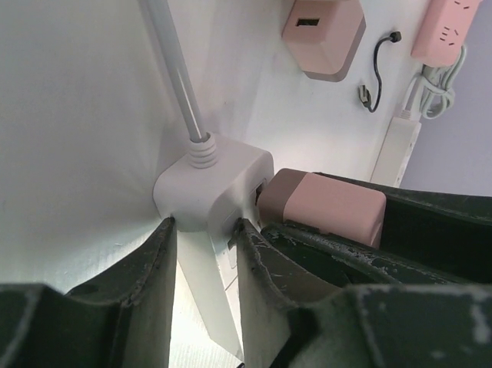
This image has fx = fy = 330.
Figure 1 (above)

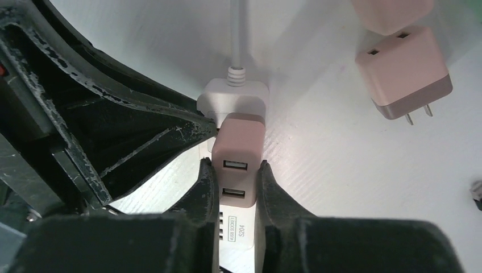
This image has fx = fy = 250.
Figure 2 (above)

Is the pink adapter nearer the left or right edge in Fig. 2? right
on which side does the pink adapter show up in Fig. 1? right
